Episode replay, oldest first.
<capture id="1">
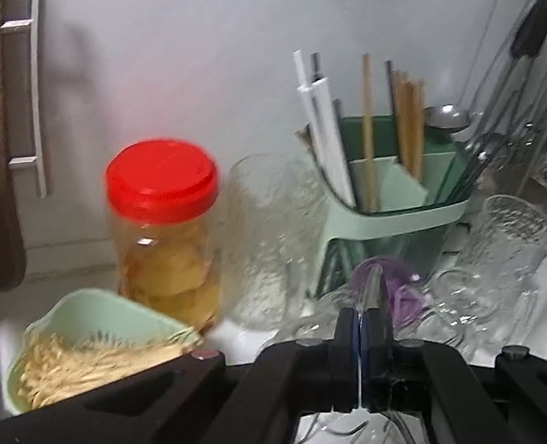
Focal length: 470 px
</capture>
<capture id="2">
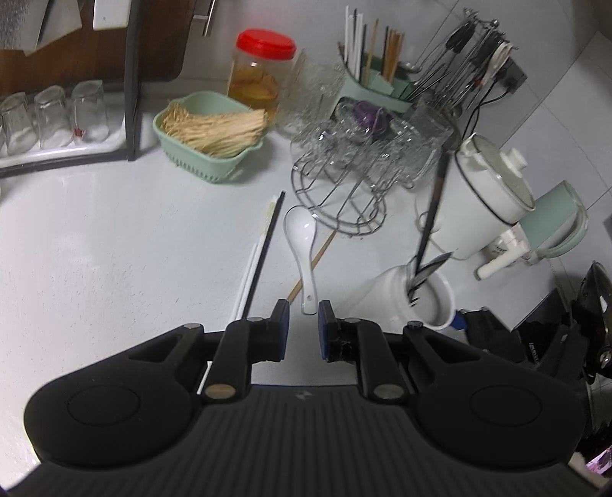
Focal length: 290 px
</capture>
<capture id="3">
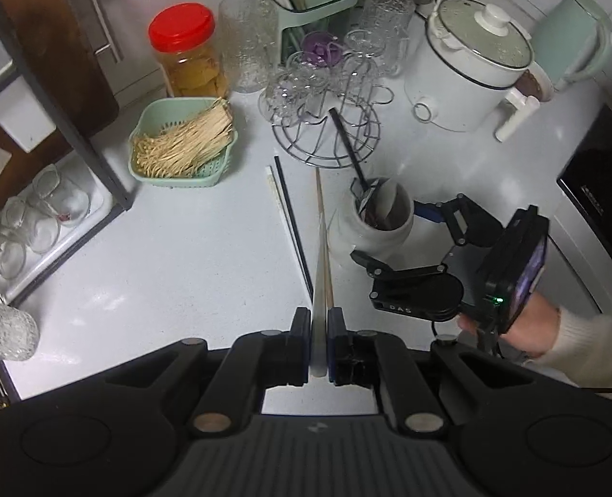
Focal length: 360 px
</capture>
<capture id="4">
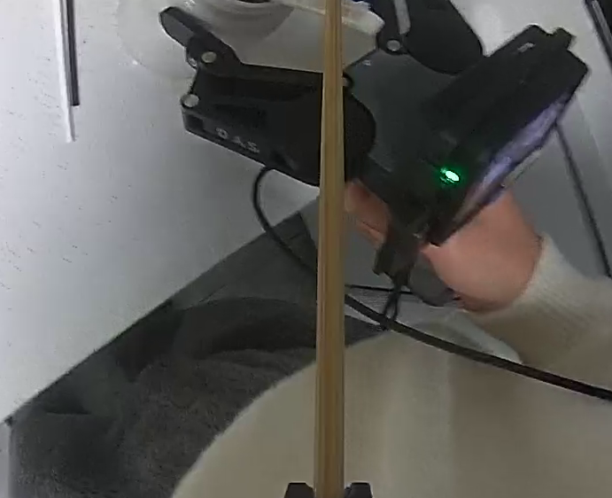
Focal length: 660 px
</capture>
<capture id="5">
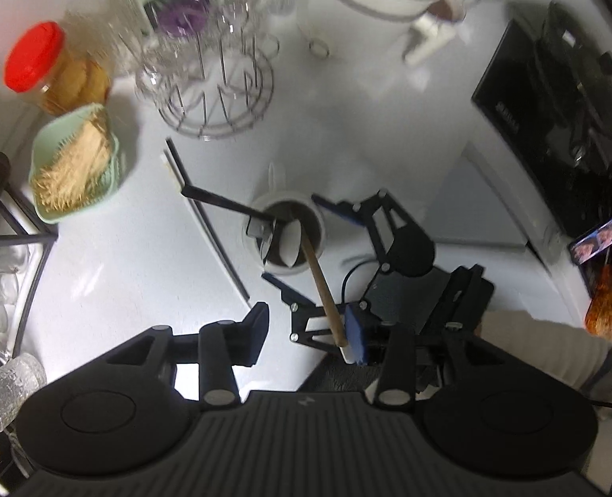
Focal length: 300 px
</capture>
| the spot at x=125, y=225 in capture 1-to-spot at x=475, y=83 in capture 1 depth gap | 141 mm |
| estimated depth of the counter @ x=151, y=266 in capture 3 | 461 mm |
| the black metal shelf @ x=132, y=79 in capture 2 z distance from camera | 245 mm |
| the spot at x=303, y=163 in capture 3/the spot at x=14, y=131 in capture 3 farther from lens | the spot at x=303, y=163 in capture 3 |
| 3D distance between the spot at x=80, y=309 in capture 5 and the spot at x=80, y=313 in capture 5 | 6 mm |
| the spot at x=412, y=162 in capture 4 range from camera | 282 mm |
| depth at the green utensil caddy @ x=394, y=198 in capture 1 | 432 mm |
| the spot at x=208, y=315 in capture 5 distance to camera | 394 mm |
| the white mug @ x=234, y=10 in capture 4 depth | 345 mm |
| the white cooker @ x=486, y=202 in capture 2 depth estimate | 385 mm |
